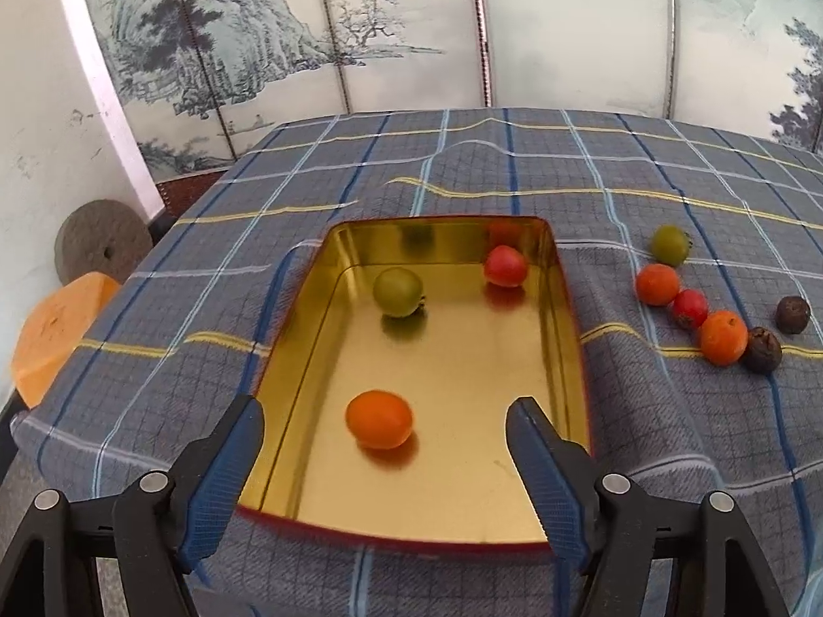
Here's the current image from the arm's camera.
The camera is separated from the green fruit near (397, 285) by 0.286 meters.
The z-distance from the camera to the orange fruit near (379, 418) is 0.212 meters.
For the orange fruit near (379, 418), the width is 0.037 meters.
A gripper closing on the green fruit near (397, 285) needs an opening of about 0.036 meters.
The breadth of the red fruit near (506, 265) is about 0.034 meters.
